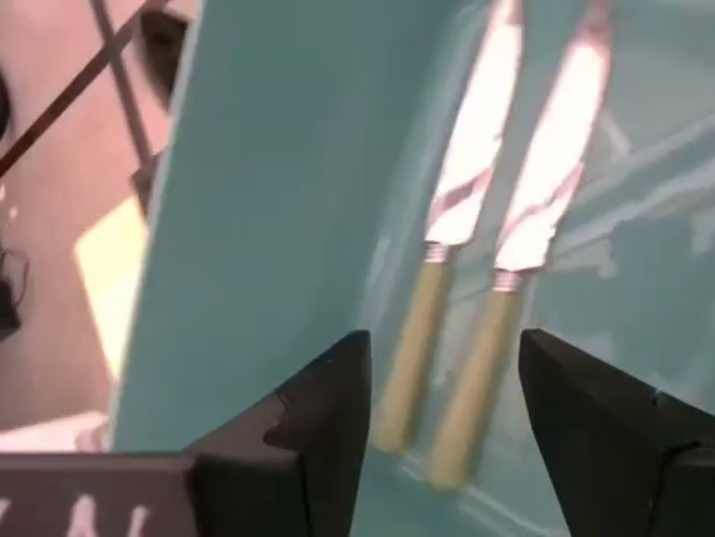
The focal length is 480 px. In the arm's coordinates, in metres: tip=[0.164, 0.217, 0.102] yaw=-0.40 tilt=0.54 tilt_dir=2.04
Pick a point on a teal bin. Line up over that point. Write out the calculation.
Teal bin: at (700, 284)
Where the gripper would land: (528, 314)
Error right in the image: about 0.064 m
Error up in the image: about 0.014 m
Image right, in the arm's axes = (cos(yaw), sin(yaw)) = (cos(-0.40), sin(-0.40)) = (0.921, -0.389)
Image up, in the arm's axes = (-sin(yaw), cos(yaw)) = (0.389, 0.921)
Move = error right * image right + error up * image up = 0.064 * (0.921, -0.389) + 0.014 * (0.389, 0.921) = (0.064, -0.012) m
New position = tip + move = (0.164, 0.217) + (0.064, -0.012) = (0.228, 0.205) m
Distance to move = sqrt(0.064^2 + (-0.012)^2) = 0.065 m
Lined up already (within 0.02 m)? 0.065 >= 0.02, so no
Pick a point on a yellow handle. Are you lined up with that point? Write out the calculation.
Yellow handle: at (422, 321)
Where the gripper would land: (528, 314)
Error right in the image: about -0.050 m
Error up in the image: about -0.006 m
Image right, in the arm's axes = (cos(yaw), sin(yaw)) = (cos(-0.40), sin(-0.40)) = (0.921, -0.389)
Image up, in the arm's axes = (-sin(yaw), cos(yaw)) = (0.389, 0.921)
Move = error right * image right + error up * image up = -0.050 * (0.921, -0.389) + (-0.006) * (0.389, 0.921) = (-0.048, 0.014) m
New position = tip + move = (0.164, 0.217) + (-0.048, 0.014) = (0.116, 0.231) m
Distance to move = sqrt((-0.048)^2 + 0.014^2) = 0.050 m
Lined up (within 0.02 m)? 0.050 >= 0.02, so no
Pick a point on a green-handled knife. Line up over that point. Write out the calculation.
Green-handled knife: at (548, 179)
Where the gripper would land: (528, 314)
Error right in the image: about 0.009 m
Error up in the image: about 0.057 m
Image right, in the arm's axes = (cos(yaw), sin(yaw)) = (cos(-0.40), sin(-0.40)) = (0.921, -0.389)
Image up, in the arm's axes = (-sin(yaw), cos(yaw)) = (0.389, 0.921)
Move = error right * image right + error up * image up = 0.009 * (0.921, -0.389) + 0.057 * (0.389, 0.921) = (0.030, 0.049) m
New position = tip + move = (0.164, 0.217) + (0.030, 0.049) = (0.194, 0.266) m
Distance to move = sqrt(0.030^2 + 0.049^2) = 0.057 m
Lined up already (within 0.02 m)? 0.057 >= 0.02, so no
